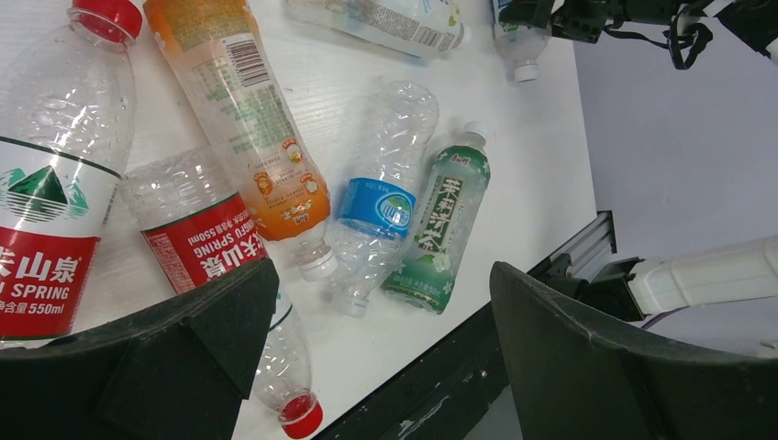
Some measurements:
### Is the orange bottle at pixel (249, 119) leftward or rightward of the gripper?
Left!

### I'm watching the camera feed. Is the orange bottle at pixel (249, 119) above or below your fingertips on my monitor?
In the photo, the orange bottle at pixel (249, 119) is above the fingertips.

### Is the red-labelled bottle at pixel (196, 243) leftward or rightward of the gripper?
Left!

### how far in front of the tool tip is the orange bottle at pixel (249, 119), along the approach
It's 13.8 cm.

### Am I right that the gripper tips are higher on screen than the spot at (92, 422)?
Yes.

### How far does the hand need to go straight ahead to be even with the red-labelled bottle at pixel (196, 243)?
About 6.1 cm, forward only.

